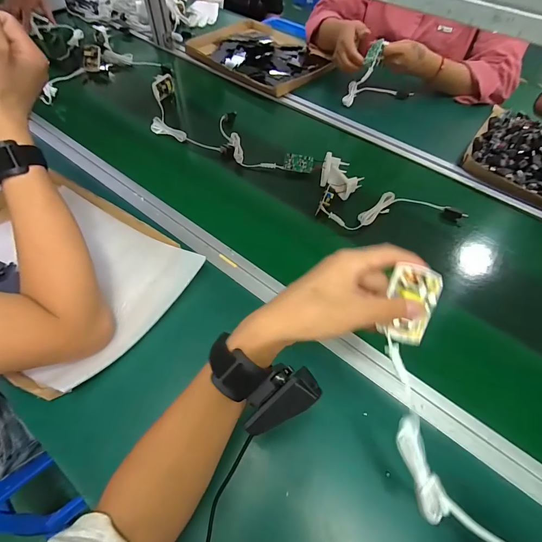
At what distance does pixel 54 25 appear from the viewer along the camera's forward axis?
1005mm

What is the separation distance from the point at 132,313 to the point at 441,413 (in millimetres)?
410

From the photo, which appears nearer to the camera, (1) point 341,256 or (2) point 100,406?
(1) point 341,256

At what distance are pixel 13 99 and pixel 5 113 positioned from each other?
0.017 m

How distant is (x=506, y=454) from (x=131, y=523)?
39.6 cm

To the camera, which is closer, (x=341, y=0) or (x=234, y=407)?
(x=234, y=407)

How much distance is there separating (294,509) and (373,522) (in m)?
0.082

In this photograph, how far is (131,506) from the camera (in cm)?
26.8

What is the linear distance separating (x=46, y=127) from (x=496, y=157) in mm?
912

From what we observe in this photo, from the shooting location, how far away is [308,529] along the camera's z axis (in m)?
0.341

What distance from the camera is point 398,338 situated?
284 mm

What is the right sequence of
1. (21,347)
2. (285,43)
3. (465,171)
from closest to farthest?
1. (21,347)
2. (465,171)
3. (285,43)

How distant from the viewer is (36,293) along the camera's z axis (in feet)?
1.160

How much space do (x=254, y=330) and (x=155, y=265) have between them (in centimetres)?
27.2

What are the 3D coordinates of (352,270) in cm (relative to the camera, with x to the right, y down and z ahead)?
(6.5, -0.1, 25.7)

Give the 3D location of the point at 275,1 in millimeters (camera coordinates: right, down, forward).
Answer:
(24, -1615, 1951)

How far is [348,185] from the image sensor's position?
577 millimetres

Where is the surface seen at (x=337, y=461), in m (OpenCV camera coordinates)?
(0.076, 0.217, 0.370)

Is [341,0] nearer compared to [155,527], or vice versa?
[155,527]

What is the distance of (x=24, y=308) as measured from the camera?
333 mm

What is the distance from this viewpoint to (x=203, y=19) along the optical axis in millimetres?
1050

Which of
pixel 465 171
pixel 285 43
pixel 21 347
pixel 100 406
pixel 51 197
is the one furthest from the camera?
pixel 285 43

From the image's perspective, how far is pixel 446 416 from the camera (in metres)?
0.387
